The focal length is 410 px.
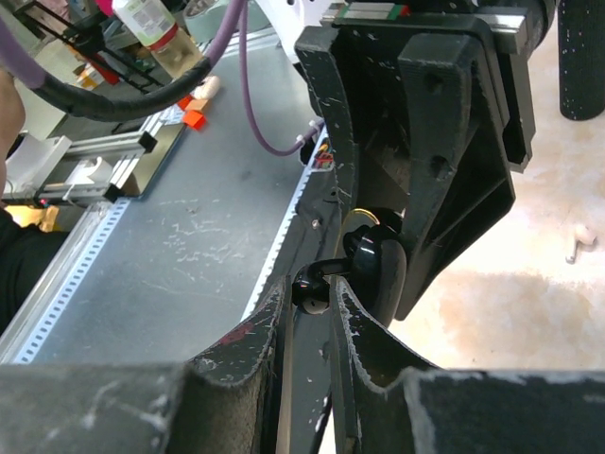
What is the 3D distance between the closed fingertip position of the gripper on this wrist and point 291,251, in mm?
314

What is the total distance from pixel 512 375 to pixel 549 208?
0.371m

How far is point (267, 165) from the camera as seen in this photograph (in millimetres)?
574

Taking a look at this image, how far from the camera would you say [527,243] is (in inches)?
13.33

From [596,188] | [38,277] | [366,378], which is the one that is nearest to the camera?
[366,378]

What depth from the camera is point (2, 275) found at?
84.8 cm

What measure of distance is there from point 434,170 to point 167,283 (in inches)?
18.27

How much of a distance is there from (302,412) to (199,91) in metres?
0.603

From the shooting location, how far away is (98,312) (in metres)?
0.582

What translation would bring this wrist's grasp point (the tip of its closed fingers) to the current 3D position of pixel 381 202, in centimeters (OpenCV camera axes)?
(3.4, -3.3, 4.9)

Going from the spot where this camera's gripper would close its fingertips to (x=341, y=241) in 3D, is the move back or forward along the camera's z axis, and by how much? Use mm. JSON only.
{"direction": "forward", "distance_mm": 31}

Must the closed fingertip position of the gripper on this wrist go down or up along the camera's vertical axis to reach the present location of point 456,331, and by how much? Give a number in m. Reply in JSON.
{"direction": "down", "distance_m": 0.065}

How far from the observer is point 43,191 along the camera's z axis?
2.784 feet

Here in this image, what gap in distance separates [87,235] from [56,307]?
135 mm

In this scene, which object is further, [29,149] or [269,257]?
[29,149]

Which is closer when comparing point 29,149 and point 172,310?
point 172,310

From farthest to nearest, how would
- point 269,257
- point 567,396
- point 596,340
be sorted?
point 269,257 > point 596,340 > point 567,396

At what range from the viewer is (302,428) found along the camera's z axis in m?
0.351

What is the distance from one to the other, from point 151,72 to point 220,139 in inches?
121.92

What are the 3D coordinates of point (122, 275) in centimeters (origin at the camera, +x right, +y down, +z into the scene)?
(-25.9, 7.0, 60.2)

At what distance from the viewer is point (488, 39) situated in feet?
0.379

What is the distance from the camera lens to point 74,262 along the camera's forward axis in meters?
0.692

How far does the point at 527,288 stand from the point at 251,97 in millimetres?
538

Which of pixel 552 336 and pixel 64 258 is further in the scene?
pixel 64 258

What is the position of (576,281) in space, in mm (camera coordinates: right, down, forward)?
(213, 42, 303)

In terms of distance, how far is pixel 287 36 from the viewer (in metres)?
0.382

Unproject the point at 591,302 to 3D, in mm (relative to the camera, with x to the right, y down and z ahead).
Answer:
(216, 56, 290)
